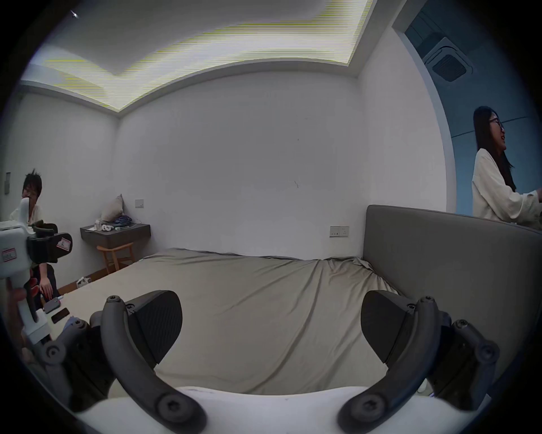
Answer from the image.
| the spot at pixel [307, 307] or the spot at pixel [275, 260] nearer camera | The spot at pixel [307, 307] |
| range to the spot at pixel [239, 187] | 1.4 m |
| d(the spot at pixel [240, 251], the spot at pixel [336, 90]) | 1.8 m |
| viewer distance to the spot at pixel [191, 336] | 0.5 m |
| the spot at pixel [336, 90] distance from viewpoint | 1.2 m |
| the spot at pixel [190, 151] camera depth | 1.4 m |
